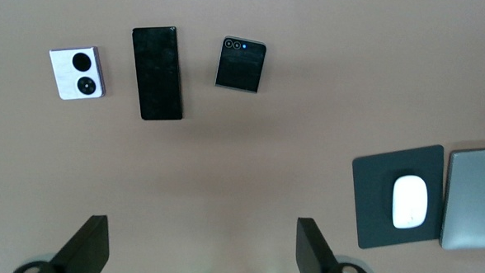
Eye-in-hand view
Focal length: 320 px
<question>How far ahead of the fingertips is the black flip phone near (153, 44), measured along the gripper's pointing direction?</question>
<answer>about 364 mm</answer>
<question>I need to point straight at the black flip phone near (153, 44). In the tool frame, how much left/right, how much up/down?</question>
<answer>left: 103 mm, then up: 126 mm</answer>
